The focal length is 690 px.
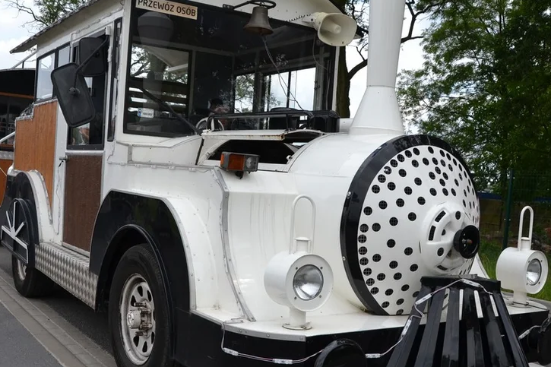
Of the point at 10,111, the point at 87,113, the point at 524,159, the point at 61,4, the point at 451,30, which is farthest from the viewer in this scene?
the point at 61,4

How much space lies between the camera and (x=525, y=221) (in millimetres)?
11988

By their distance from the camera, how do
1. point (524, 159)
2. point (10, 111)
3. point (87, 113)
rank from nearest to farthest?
1. point (87, 113)
2. point (10, 111)
3. point (524, 159)

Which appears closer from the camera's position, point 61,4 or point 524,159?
point 524,159

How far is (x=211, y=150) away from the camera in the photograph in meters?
4.41

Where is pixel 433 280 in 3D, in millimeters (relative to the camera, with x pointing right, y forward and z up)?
(775, 3446, -479)

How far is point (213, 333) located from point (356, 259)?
2.63 ft

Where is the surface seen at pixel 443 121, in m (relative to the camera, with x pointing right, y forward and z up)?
(4.65, 19.62, 1.70)

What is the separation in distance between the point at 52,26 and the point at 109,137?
1998mm

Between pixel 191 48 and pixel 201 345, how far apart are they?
94.5 inches

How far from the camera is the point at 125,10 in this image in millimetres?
4739

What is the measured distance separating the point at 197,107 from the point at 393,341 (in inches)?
94.5

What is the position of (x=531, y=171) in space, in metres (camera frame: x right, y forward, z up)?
(5.18, 14.40, 0.24)

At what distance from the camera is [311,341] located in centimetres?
298

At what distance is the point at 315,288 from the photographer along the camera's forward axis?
305cm

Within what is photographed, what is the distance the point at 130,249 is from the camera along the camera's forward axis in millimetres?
4057

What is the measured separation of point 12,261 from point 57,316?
148 centimetres

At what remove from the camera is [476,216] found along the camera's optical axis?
3858mm

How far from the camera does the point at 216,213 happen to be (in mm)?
3507

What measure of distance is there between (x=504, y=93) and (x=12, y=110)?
421 inches

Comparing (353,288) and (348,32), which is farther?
(348,32)

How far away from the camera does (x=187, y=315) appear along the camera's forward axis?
3406mm

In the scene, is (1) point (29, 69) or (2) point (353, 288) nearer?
(2) point (353, 288)
